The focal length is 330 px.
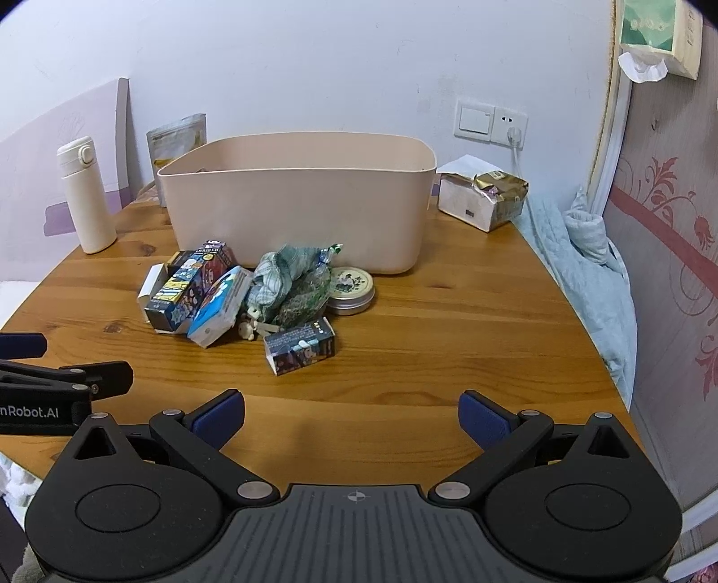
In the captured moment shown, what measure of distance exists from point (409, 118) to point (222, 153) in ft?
1.376

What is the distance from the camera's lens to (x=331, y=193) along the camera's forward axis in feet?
0.911

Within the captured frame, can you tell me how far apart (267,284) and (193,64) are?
0.678 metres

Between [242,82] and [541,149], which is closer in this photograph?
[242,82]

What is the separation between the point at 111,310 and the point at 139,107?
0.648 meters

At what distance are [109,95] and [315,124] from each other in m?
0.538

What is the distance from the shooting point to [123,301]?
1.024 feet

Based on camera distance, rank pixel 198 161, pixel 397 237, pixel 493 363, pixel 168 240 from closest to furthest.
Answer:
1. pixel 493 363
2. pixel 397 237
3. pixel 198 161
4. pixel 168 240

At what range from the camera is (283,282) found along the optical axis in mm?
261

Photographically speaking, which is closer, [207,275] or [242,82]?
[207,275]

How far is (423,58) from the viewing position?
1.767ft

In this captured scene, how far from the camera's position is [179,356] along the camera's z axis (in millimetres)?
256

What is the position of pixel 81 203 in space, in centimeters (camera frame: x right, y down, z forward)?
(-39.7, -16.2, 34.5)

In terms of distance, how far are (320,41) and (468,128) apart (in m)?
0.375

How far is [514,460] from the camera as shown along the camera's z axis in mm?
66

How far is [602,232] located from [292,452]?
2.155 ft

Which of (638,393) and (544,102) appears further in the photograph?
(544,102)

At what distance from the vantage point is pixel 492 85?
22.06 inches

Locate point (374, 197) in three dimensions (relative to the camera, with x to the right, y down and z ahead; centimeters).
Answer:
(1.7, -10.3, 28.0)

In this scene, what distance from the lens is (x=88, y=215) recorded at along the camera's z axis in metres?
0.362

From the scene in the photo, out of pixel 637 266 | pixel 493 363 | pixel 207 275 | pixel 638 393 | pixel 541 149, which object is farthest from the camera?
pixel 541 149

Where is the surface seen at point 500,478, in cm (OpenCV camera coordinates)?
(3.1, 3.5, 6.1)

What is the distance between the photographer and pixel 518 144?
633 mm
